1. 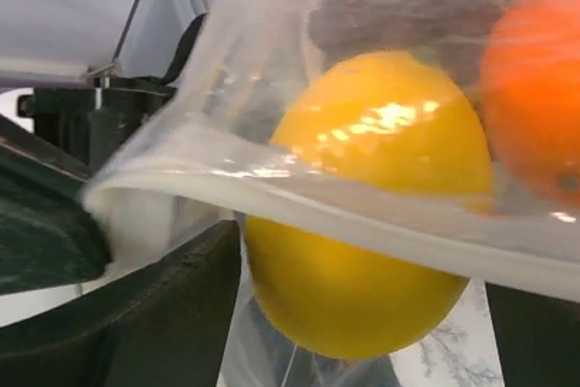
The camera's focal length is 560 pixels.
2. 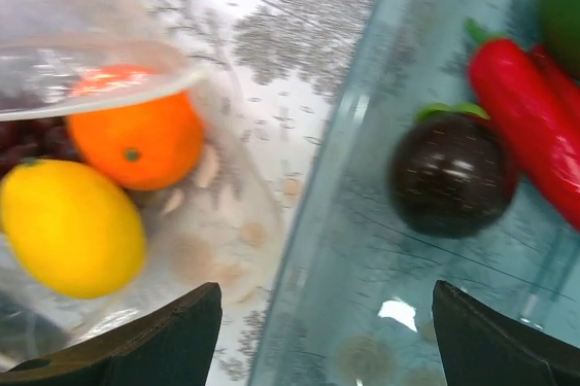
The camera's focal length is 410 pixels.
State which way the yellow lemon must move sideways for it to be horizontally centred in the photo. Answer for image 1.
left
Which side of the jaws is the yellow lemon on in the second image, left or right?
left
